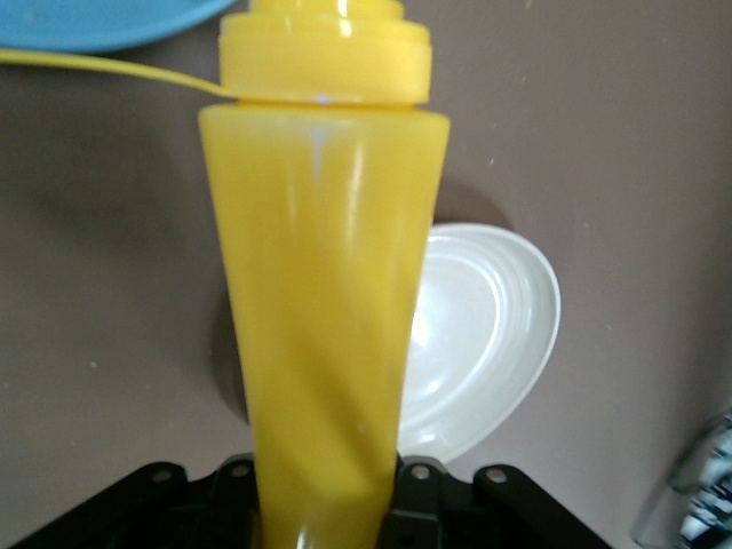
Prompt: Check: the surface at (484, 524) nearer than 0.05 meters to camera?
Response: nope

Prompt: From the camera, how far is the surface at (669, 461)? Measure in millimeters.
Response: 635 millimeters

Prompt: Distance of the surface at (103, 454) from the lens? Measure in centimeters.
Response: 23.8 centimeters

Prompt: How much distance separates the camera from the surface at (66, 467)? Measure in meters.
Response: 0.233 meters

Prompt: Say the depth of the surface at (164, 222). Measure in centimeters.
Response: 18.8 centimeters

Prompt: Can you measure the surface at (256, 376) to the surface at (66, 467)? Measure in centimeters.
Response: 21.5 centimeters

